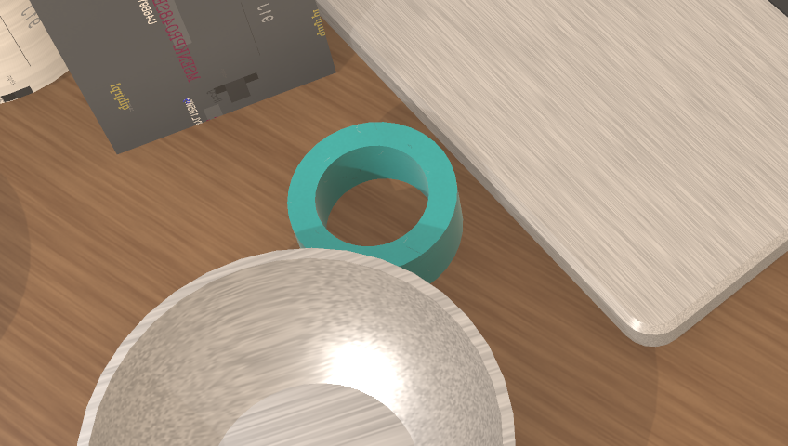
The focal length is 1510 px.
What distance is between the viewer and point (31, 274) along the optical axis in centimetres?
44.3

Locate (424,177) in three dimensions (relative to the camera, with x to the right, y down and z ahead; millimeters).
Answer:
(9, -13, 424)

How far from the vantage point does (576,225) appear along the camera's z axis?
41.4 centimetres

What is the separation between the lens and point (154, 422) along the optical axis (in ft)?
1.306

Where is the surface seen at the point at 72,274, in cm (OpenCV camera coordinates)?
(-9.4, 1.5, 44.1)

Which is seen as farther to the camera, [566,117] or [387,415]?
[566,117]

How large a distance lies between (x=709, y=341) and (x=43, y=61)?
0.214 meters

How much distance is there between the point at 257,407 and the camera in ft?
1.345

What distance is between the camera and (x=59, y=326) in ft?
1.423

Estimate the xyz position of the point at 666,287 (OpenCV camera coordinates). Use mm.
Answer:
(73, 17, 402)

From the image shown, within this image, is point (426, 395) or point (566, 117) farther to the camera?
point (566, 117)

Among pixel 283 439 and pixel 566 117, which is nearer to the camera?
pixel 283 439

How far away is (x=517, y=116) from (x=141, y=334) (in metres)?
0.124

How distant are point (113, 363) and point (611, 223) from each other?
0.456ft

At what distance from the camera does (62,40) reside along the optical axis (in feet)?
1.332

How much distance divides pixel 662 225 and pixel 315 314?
9.7cm

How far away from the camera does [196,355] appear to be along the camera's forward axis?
40.4 centimetres

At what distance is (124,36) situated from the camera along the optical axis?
1.357ft

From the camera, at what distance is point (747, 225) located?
0.408 meters

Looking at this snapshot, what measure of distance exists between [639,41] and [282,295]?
0.427 ft
